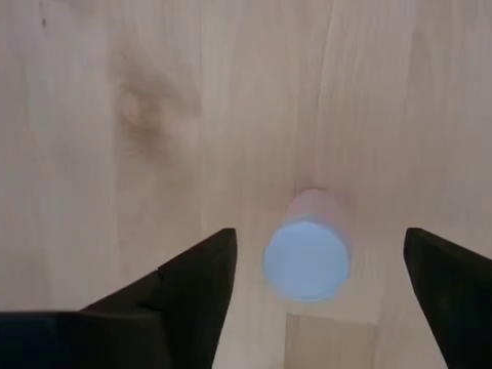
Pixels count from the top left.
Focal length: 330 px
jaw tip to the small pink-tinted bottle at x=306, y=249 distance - 0.5 cm
